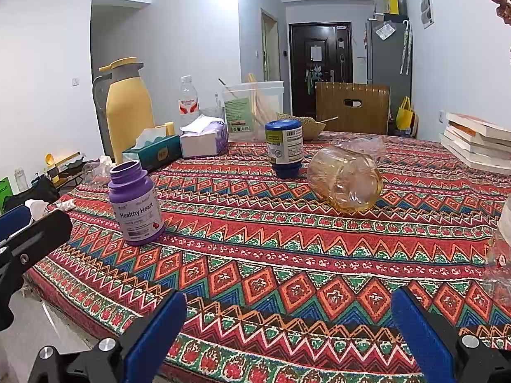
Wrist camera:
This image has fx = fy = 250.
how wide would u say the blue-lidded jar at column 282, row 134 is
~5.8 cm.

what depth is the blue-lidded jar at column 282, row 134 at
~39.8 cm.

